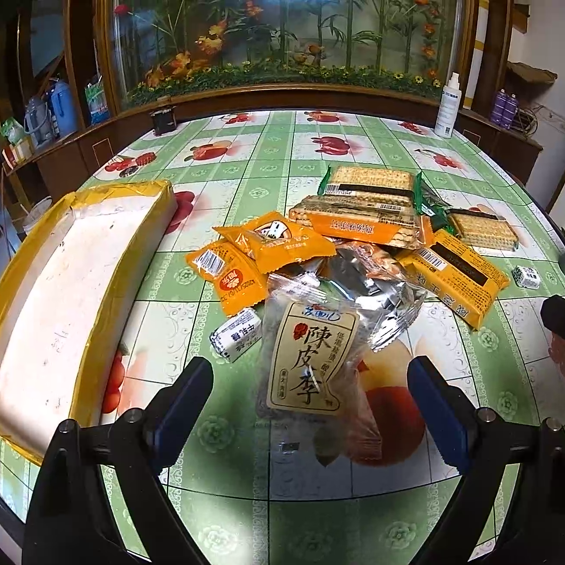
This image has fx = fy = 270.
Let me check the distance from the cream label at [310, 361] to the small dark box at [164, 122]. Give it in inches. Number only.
25.0

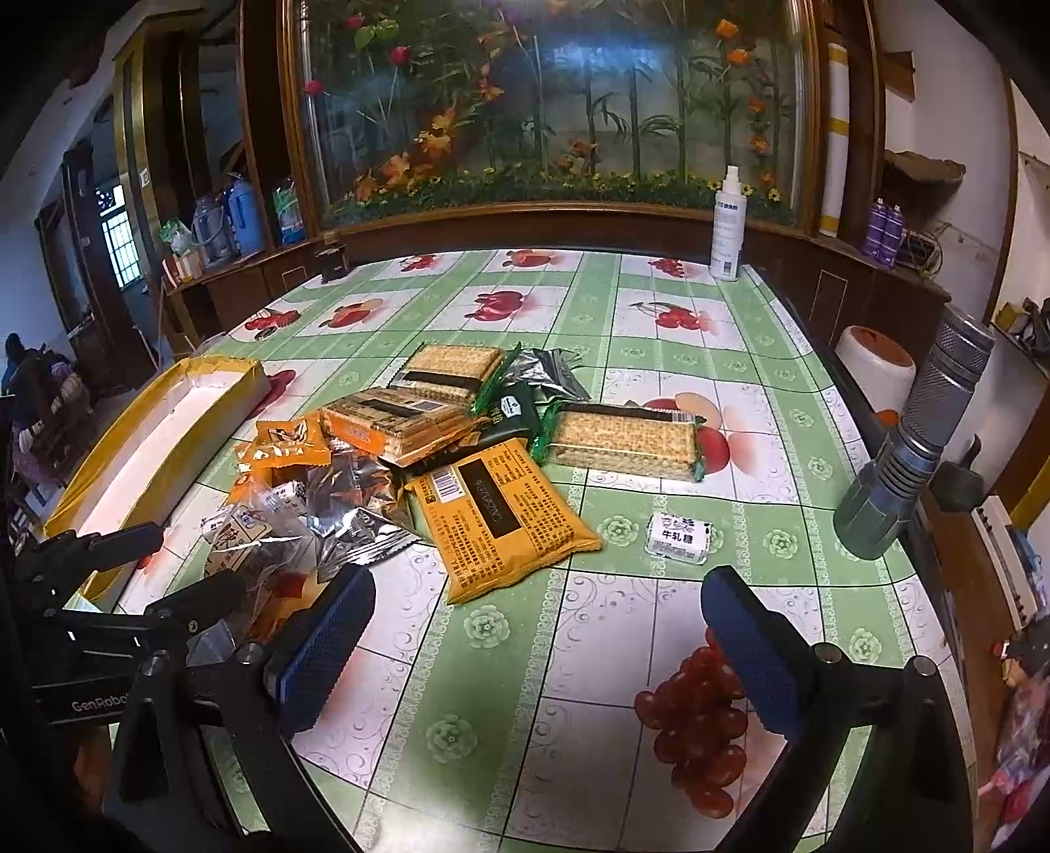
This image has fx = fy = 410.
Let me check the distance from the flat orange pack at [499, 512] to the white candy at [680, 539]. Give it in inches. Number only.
3.6

